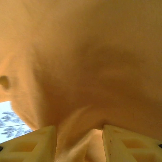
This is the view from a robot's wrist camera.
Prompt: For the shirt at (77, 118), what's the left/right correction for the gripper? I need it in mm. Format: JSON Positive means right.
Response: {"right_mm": -2}

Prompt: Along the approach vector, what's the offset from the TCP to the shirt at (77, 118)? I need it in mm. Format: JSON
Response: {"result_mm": 16}

